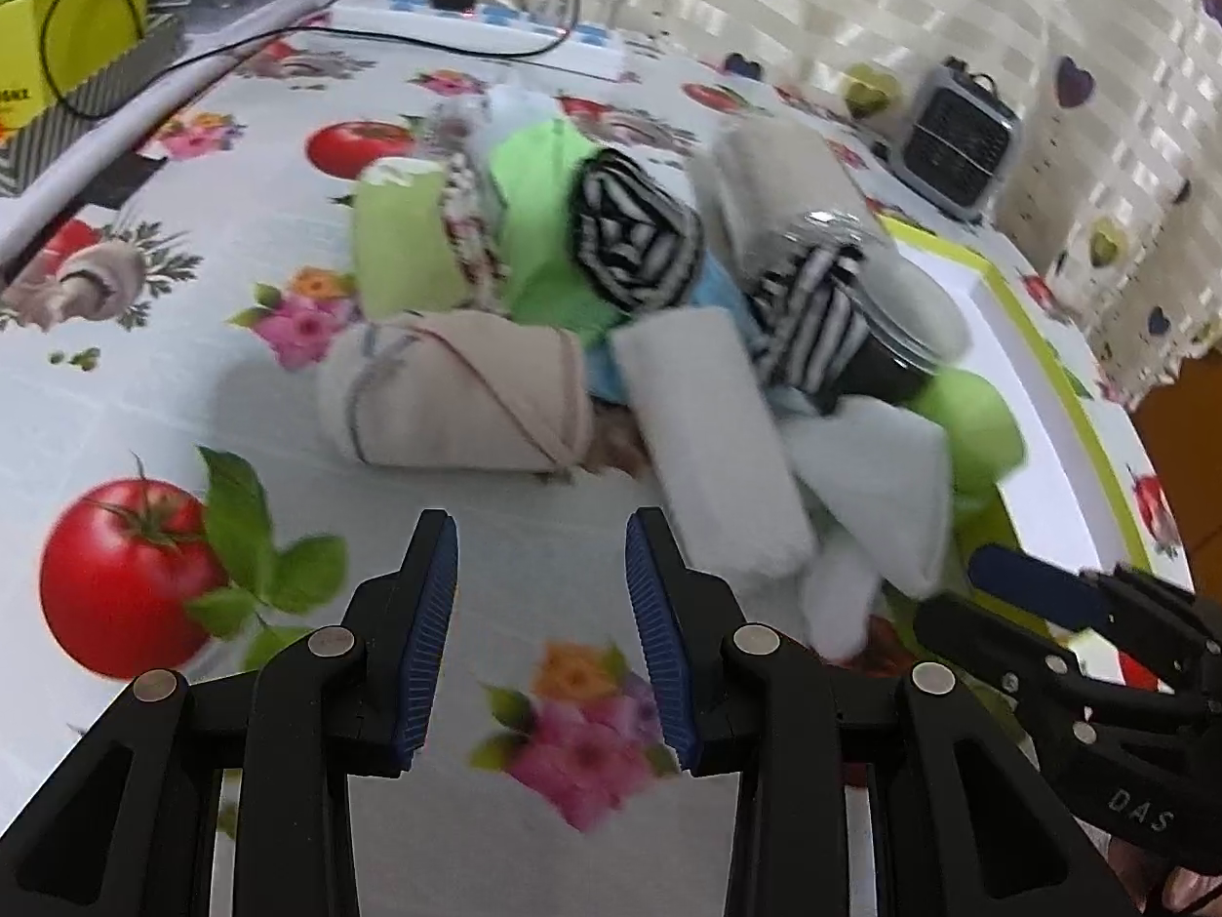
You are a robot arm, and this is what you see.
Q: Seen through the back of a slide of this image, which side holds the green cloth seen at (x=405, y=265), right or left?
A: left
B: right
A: B
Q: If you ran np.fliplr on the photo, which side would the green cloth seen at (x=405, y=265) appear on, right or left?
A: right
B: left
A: A
